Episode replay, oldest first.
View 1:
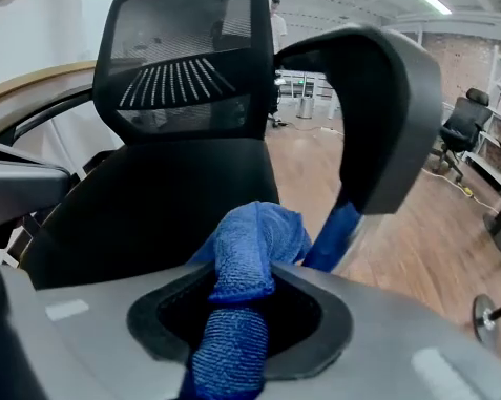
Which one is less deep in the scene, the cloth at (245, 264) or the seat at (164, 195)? The cloth
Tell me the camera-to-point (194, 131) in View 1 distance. Approximately 41.2 centimeters
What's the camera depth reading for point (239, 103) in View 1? Approximately 33.0 centimeters
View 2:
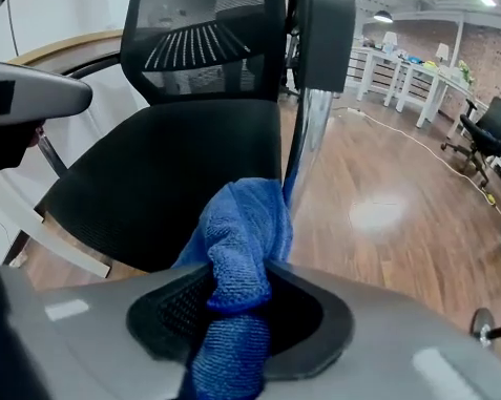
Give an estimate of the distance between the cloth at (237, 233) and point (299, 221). Approximately 63.5 centimeters
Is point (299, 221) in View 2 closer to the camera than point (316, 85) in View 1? Yes
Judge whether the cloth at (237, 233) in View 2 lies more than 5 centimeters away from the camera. Yes
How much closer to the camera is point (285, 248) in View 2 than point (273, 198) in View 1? 14.3 centimeters
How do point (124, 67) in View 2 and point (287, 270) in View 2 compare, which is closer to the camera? Point (287, 270) in View 2
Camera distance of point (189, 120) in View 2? Approximately 35.4 centimeters
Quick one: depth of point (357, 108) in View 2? Approximately 161.5 centimeters
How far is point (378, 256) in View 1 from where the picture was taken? Approximately 61.8 centimeters
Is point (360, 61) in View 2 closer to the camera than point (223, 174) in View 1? No
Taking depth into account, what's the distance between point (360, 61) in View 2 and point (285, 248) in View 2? Approximately 398.2 centimeters
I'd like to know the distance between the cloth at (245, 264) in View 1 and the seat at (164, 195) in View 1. Approximately 24.8 centimeters
